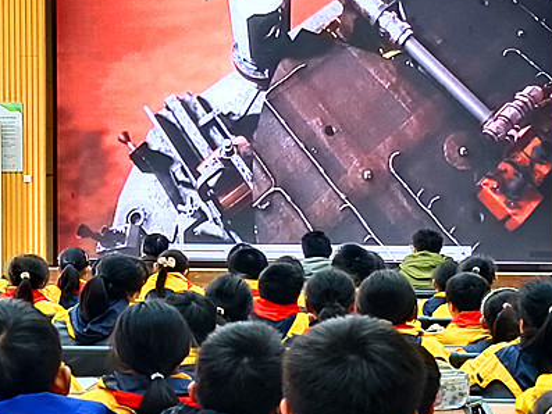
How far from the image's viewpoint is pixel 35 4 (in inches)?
448

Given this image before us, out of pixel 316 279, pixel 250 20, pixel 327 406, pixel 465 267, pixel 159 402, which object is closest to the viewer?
pixel 327 406

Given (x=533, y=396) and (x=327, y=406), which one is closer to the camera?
(x=327, y=406)

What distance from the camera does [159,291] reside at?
594 cm

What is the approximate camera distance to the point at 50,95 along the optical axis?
11.6 meters

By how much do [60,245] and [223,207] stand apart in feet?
5.94

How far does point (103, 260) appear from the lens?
578 centimetres

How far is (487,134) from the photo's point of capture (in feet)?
36.9

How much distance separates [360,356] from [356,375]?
42mm

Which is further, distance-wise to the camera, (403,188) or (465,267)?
(403,188)

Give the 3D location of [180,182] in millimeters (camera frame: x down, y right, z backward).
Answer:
(-256, -1009, -11404)

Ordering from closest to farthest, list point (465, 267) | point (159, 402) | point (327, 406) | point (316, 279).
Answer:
point (327, 406) → point (159, 402) → point (316, 279) → point (465, 267)

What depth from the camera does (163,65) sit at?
37.4 feet

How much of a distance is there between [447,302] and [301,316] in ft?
3.92

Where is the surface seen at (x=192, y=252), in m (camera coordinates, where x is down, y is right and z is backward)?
(0.47, -0.88, -11.41)

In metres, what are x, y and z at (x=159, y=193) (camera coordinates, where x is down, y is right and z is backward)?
(-0.14, -1.23, -11.43)

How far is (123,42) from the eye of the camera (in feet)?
37.2

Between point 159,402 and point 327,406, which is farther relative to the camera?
point 159,402

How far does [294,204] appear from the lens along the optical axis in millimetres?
11370

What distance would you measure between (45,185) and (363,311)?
7.01 m

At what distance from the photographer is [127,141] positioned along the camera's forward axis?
11.4 meters

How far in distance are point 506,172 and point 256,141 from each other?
8.57 ft

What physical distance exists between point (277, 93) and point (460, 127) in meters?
1.93
